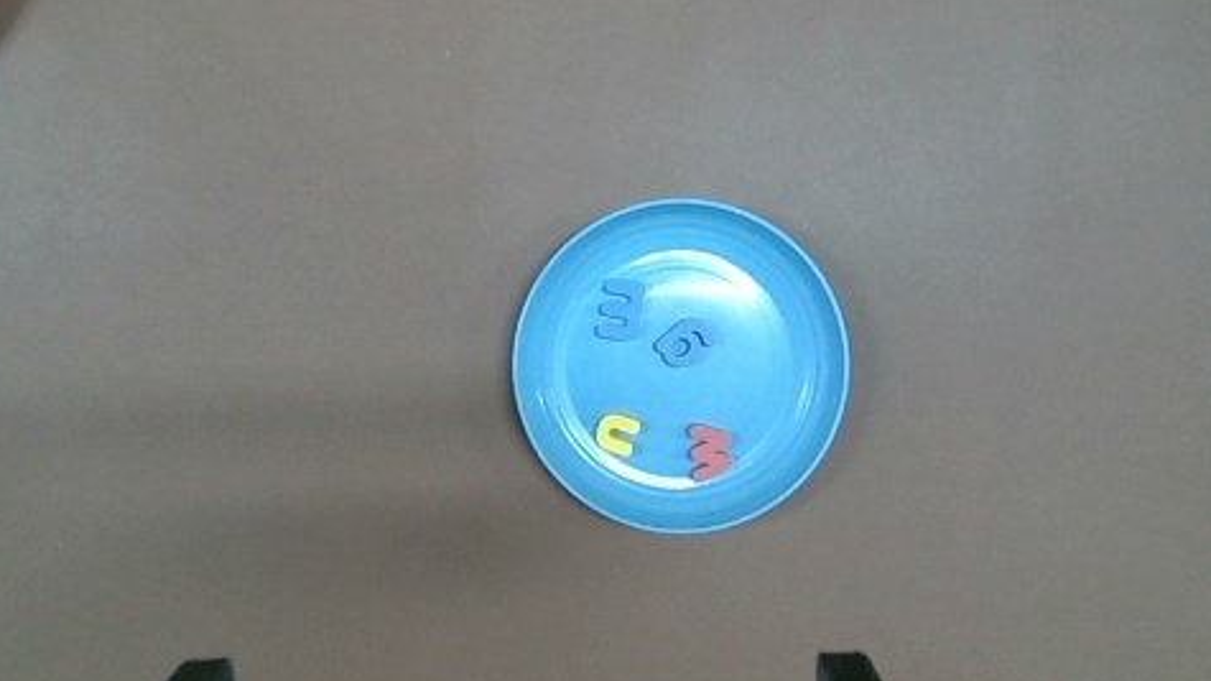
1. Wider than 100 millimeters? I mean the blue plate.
yes
